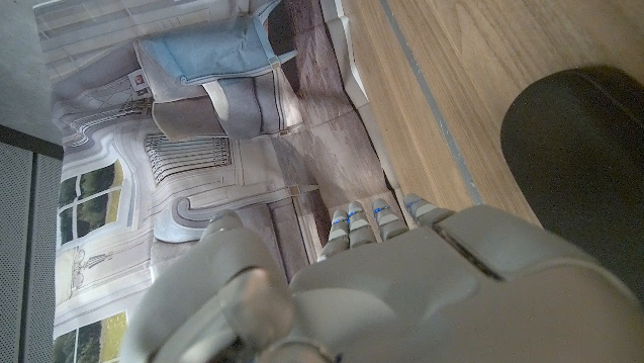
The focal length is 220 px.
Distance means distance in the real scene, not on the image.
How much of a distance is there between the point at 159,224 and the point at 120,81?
465mm

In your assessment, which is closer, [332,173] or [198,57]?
[332,173]

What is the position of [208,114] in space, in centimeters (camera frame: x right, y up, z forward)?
(-32.0, 17.1, 64.2)

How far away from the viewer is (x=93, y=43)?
2.335 ft

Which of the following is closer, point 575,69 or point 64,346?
point 575,69

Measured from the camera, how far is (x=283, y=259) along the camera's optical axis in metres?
0.44

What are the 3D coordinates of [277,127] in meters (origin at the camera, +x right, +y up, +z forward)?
(-0.123, 0.135, 0.628)

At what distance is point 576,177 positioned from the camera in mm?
113

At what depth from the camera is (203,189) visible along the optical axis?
48.8 cm

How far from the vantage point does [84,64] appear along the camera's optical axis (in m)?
0.70

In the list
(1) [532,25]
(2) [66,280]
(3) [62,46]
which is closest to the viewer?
(1) [532,25]

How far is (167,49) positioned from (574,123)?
0.82 m

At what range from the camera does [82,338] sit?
0.45 meters

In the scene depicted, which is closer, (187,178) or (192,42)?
(187,178)

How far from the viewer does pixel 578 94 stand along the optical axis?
112 millimetres

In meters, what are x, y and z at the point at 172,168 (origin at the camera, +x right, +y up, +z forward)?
(-0.337, 0.026, 0.507)

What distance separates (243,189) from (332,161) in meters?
0.22

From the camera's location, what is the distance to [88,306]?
0.47 m

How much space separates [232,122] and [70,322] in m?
0.54

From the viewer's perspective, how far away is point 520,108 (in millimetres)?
140

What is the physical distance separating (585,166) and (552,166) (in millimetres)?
16

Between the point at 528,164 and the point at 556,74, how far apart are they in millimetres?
47

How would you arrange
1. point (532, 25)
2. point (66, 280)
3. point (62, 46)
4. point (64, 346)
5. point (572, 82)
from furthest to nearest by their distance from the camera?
point (62, 46), point (66, 280), point (64, 346), point (532, 25), point (572, 82)
